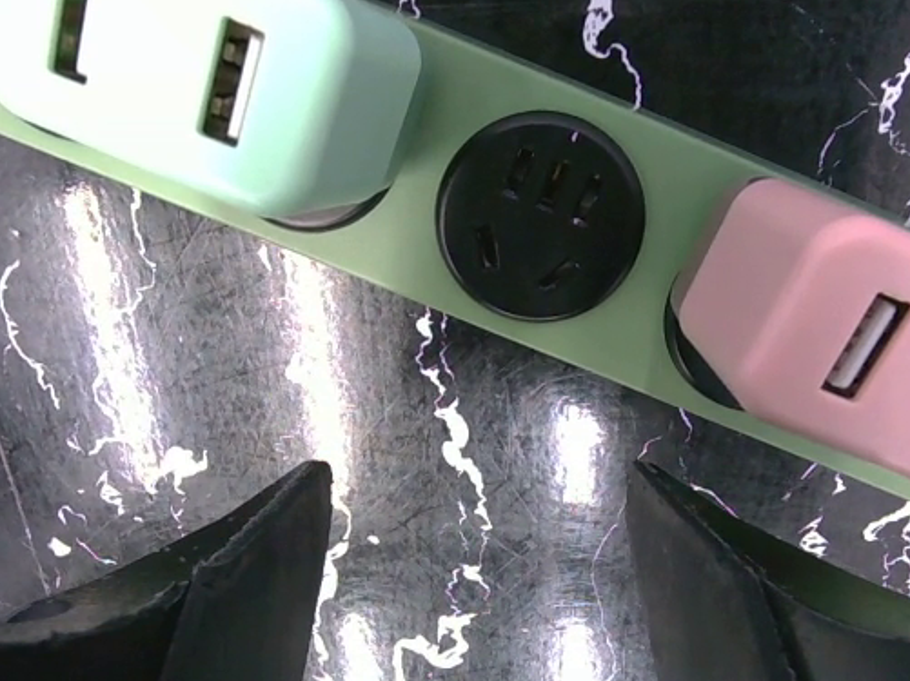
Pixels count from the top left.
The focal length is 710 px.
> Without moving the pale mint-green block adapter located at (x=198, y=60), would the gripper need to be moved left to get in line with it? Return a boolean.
True
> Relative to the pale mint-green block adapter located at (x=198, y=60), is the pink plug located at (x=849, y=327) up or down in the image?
Down.
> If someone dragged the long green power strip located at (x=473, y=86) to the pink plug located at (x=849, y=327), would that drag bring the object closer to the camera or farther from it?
Closer.
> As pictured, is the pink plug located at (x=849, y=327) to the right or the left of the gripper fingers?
Right.
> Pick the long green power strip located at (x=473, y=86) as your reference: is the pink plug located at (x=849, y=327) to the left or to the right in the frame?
Right.
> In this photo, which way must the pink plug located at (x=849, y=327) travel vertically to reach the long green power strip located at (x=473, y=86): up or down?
Up.
